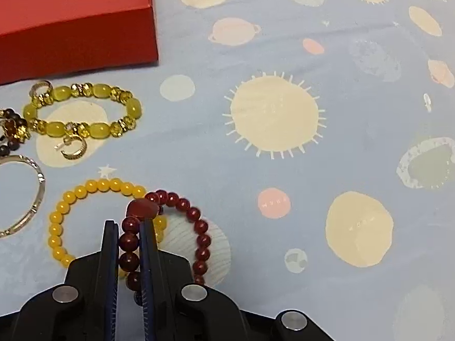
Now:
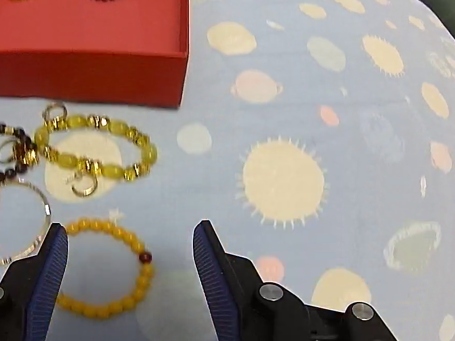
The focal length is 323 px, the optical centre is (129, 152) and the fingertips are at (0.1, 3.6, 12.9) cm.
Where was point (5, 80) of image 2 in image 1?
out of view
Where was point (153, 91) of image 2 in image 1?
[128, 50]
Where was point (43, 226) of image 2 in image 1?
[38, 194]
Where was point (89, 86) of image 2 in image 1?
[68, 59]
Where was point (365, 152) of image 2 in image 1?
[359, 75]
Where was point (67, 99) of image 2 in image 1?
[50, 75]
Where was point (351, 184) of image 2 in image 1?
[348, 108]
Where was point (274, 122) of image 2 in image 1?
[257, 60]
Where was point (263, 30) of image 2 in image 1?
out of view
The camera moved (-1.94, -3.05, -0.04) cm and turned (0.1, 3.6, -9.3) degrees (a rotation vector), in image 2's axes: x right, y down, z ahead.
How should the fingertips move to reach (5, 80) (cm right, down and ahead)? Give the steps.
Match in image 1: out of view, so can't triangulate
Depth: about 22.9 cm
Right of the camera: about -9.5 cm
Down from the camera: about -5.5 cm
From the fingertips = (right, down, depth) - fingertips = (-9.5, -5.5, 22.9) - (0.1, 3.6, 12.9) = (-9.6, -9.1, 10.0) cm
Between the fingers? no
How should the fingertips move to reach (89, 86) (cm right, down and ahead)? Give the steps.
Match in image 1: (68, 59)
Lens distortion: too large to triangulate
Depth: about 22.6 cm
Right of the camera = (x - centre x) * depth / focal length = (89 - 129) * 22.6 / 323 = -2.8 cm
Down from the camera = (y - centre y) * depth / focal length = (86 - 152) * 22.6 / 323 = -4.6 cm
From the fingertips = (right, down, depth) - fingertips = (-2.8, -4.6, 22.6) - (0.1, 3.6, 12.9) = (-2.9, -8.2, 9.7) cm
Between the fingers? no
